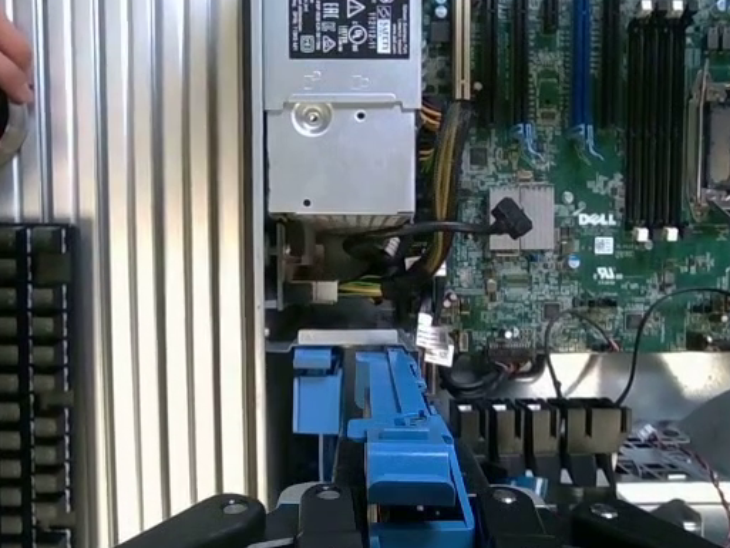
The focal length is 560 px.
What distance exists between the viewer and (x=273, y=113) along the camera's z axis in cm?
23.7

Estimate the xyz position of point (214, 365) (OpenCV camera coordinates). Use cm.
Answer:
(-10.9, 6.6, 40.1)

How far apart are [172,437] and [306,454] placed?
0.564 ft

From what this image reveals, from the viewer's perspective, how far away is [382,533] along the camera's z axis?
0.346 feet

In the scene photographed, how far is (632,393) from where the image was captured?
1.332 ft

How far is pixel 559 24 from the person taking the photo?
1.273 feet

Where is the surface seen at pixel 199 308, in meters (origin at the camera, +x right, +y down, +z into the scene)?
(-0.119, 0.025, 0.402)

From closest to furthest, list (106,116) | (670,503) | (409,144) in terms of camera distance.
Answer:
(409,144) → (670,503) → (106,116)

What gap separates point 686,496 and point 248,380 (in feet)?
0.939

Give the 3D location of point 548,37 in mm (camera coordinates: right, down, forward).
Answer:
(125, -161, 388)

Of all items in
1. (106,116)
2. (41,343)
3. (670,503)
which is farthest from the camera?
(106,116)

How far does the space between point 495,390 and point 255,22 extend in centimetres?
28.0

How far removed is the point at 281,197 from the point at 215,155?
0.186 metres

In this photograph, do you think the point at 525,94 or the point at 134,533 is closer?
the point at 525,94

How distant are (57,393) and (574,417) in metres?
0.339

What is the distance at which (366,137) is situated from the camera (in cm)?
23.9

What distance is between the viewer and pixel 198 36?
402 mm

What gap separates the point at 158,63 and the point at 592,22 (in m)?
0.303

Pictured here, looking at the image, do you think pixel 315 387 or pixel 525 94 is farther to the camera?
pixel 525 94

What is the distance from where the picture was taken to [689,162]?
39.0 cm

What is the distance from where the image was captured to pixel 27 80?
1.266 feet

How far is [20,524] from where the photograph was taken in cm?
36.9

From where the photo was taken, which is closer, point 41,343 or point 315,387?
point 315,387
